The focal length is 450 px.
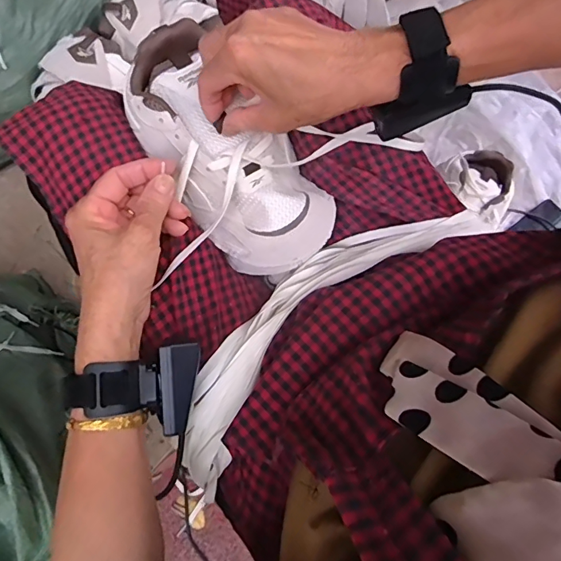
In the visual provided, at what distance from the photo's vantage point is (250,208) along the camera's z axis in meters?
0.392

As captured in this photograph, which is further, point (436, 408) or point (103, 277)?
point (103, 277)

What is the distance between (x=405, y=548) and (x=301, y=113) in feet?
0.858

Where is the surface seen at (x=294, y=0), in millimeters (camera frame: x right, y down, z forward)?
(13, -262, 415)

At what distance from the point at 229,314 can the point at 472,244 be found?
208 millimetres

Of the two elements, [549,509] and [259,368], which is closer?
[549,509]

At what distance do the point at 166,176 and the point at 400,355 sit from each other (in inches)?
8.56

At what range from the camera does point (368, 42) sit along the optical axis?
293 mm

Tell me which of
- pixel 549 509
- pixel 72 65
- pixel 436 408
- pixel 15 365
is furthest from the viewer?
pixel 72 65

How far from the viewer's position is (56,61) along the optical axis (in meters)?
0.638

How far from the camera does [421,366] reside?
0.823 feet

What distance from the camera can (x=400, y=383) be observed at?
245 mm

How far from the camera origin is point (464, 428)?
0.205 m

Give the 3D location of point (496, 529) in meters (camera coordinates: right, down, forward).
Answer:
(0.077, 0.089, 0.166)

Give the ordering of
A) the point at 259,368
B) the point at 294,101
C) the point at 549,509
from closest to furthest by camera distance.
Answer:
the point at 549,509 → the point at 294,101 → the point at 259,368

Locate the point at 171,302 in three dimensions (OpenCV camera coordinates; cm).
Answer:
(-9.2, 1.9, 38.1)

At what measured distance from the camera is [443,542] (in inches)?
6.79

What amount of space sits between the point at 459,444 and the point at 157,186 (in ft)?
0.880

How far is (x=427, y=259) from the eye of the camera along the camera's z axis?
1.096 feet

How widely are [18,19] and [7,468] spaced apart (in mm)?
603

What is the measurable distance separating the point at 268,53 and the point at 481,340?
0.725 ft

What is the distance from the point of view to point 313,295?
0.372m

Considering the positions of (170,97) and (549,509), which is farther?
(170,97)
